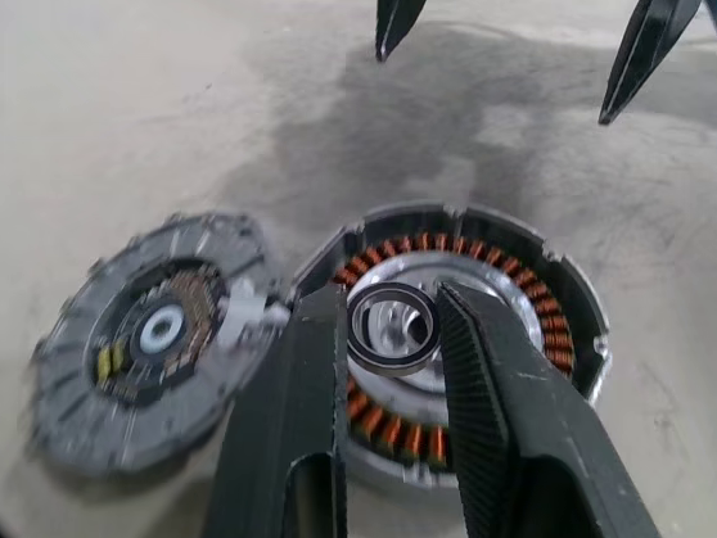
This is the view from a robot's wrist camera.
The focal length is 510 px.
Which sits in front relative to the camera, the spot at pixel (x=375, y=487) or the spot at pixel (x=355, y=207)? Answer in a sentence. The spot at pixel (x=375, y=487) is closer.
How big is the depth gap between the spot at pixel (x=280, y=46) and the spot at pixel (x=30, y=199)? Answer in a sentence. It's 0.078 m deeper.
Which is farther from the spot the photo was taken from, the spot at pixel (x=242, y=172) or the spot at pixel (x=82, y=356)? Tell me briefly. Probably the spot at pixel (x=242, y=172).
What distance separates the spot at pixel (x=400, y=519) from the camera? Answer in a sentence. I'd say 0.131 m.
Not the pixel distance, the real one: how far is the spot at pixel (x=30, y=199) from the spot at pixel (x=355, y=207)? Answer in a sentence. That's roughly 0.139 m.
